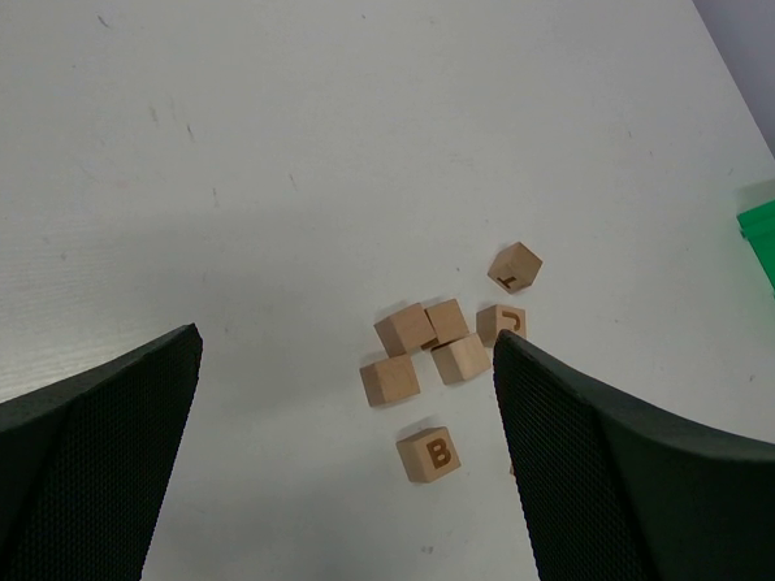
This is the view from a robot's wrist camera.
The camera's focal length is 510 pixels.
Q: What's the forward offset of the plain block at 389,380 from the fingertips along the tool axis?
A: Approximately 3.6 in
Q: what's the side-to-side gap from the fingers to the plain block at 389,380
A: Right by 0.9 in
